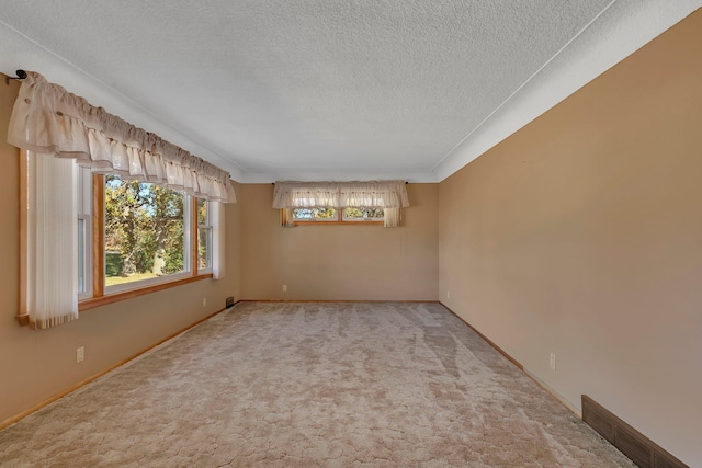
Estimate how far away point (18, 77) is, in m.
1.928
